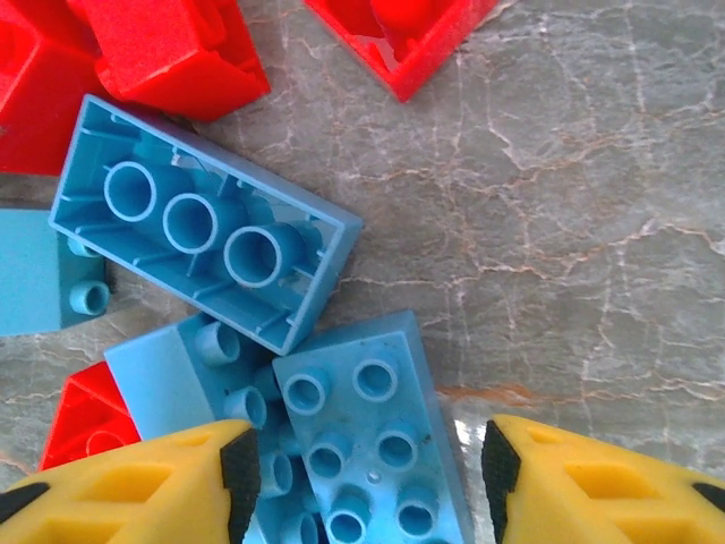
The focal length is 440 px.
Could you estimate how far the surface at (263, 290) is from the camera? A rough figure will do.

The depth is 11 cm.

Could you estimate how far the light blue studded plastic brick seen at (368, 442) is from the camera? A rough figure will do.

The depth is 10 cm.

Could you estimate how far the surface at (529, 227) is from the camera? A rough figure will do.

The depth is 10 cm.

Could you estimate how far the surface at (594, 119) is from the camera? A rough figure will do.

The depth is 10 cm.

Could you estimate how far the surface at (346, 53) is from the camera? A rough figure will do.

The depth is 11 cm.

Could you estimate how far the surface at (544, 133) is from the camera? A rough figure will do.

The depth is 10 cm.

